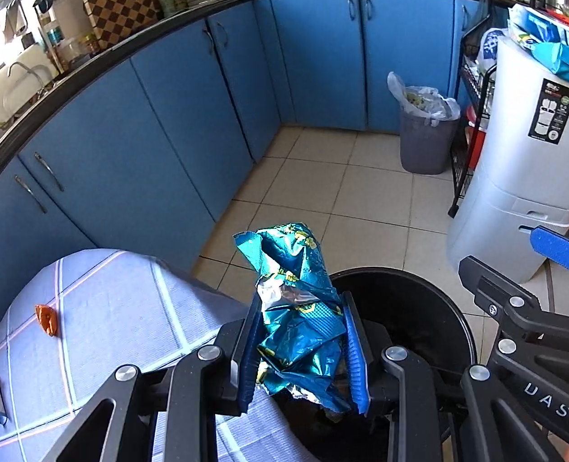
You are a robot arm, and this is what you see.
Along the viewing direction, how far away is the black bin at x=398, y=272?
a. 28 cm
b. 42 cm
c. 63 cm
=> a
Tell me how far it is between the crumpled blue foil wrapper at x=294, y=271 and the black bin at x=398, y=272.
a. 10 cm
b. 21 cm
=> b
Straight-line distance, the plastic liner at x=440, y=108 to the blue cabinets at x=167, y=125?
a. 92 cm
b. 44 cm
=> a
